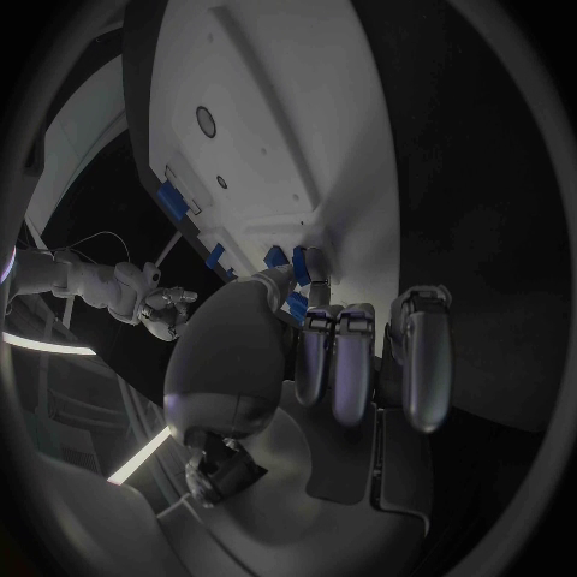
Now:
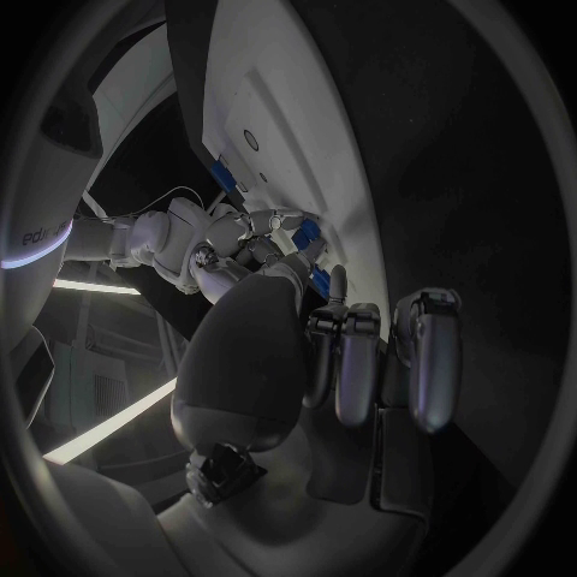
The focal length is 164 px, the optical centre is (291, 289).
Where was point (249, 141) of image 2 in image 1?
[203, 125]
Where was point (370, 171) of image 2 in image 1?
[395, 125]
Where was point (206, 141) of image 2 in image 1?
[152, 160]
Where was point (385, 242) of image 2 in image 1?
[405, 232]
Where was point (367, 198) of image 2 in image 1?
[392, 165]
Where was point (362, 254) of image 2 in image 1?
[369, 258]
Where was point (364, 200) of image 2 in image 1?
[389, 168]
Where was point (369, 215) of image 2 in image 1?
[393, 192]
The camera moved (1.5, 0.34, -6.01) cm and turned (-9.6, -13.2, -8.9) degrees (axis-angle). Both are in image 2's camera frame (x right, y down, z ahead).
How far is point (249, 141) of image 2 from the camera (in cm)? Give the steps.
Same point in image 1: (203, 125)
Lens distortion: too large to triangulate
Depth ~ 14.3 cm
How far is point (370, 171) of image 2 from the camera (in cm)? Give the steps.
Same point in image 1: (395, 125)
Lens distortion: too large to triangulate
Depth ~ 8.8 cm
